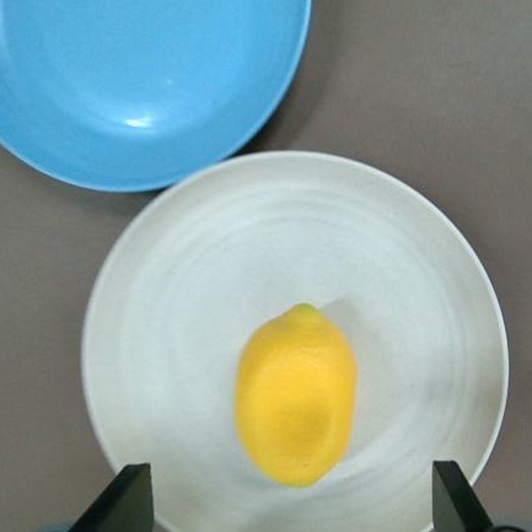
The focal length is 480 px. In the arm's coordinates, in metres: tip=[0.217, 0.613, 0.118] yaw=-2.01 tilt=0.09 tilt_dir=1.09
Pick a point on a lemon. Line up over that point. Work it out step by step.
Lemon: at (297, 365)
Going straight down, the gripper lands at: (309, 416)
Error right in the image ≈ -0.005 m
Error up in the image ≈ 0.023 m
Image right, in the arm's axes = (cos(yaw), sin(yaw)) = (cos(-2.01), sin(-2.01)) = (-0.425, -0.905)
Image up, in the arm's axes = (-sin(yaw), cos(yaw)) = (0.905, -0.425)
Move = error right × image right + error up × image up = -0.005 × (-0.425, -0.905) + 0.023 × (0.905, -0.425) = (0.023, -0.005) m
Target = tip + move = (0.217, 0.613) + (0.023, -0.005) = (0.240, 0.608) m
Distance to move = √(0.023² + (-0.005)²) = 0.024 m
Lined up before the move (within 0.02 m)? 0.024 ≥ 0.02, so no
